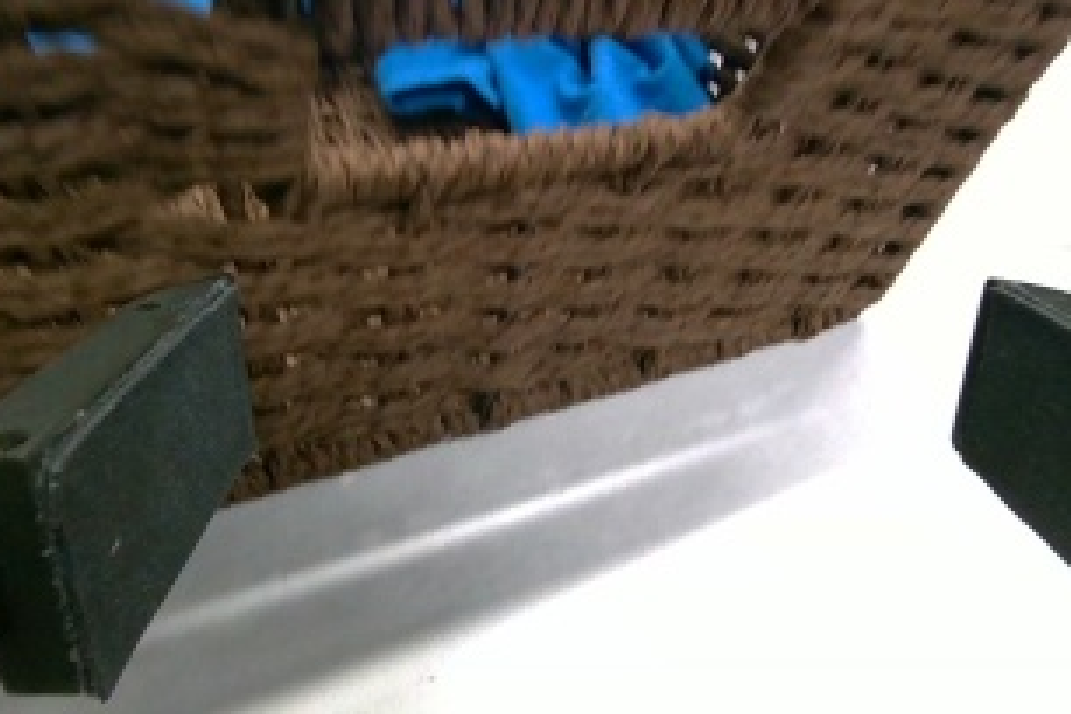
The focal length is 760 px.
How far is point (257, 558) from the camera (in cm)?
14.9
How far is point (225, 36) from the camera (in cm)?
8.7
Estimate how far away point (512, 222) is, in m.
0.14
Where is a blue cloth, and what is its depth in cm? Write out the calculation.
Position in the image: (554, 82)
Endpoints: (380, 89), (702, 79)
Span in pixels = √((702 − 380)² + (89 − 79)²) = 322 px
True span ≈ 10.2 cm
Distance = focal length × true span / span in pixels = 760 × 10.2 / 322 = 24.1 cm
